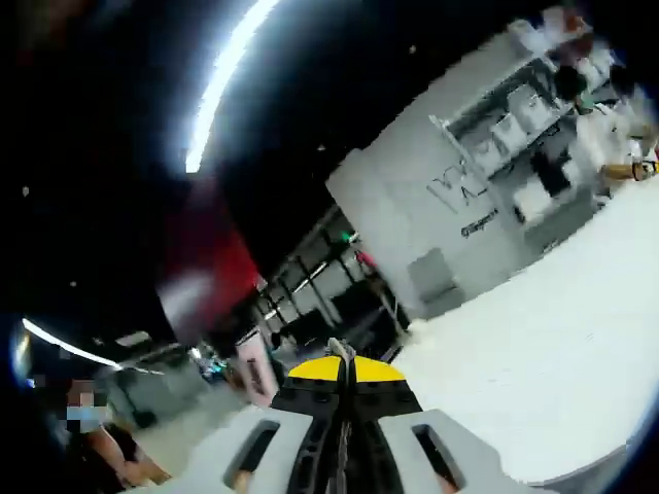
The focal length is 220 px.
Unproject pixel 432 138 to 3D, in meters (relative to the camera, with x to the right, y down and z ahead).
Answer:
(0.873, -1.131, 1.721)

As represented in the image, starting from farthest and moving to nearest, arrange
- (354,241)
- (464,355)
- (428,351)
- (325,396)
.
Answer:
(354,241), (428,351), (464,355), (325,396)

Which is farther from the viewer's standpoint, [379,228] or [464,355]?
[379,228]

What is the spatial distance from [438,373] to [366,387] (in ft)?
1.40

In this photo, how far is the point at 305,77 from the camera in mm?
1504

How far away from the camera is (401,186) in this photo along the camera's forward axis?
2.04 m

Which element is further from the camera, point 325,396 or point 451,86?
point 451,86

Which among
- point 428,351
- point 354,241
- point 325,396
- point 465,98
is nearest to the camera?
point 325,396

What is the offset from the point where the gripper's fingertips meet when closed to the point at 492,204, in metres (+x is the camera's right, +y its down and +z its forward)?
(1.280, -0.507, 1.368)

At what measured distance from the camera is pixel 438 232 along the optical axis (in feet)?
6.20

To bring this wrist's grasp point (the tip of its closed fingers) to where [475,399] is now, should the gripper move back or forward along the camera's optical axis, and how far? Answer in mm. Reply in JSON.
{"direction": "forward", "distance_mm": 142}

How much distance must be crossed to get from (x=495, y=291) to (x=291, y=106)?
89.78 inches

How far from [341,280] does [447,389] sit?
230.1cm

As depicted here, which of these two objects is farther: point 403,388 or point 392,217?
point 392,217

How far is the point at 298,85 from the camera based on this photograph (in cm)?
156.6

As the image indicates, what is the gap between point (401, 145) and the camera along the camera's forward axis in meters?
1.94

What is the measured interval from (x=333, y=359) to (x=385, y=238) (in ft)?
7.29

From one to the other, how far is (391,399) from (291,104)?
2378mm

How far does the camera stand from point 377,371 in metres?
0.09

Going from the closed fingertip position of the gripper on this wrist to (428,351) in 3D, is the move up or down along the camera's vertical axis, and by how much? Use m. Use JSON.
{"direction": "down", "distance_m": 0.190}

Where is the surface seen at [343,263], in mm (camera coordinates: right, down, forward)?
(28, 83, 2674)

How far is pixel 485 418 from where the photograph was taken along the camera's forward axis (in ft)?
0.71

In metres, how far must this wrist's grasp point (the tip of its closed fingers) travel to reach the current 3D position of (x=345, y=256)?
2.52

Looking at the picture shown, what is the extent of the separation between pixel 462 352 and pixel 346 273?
2182 mm

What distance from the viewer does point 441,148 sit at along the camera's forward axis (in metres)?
1.70

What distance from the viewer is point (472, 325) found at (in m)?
0.54

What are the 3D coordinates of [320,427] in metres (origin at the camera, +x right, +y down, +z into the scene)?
(-0.007, 0.056, 0.055)
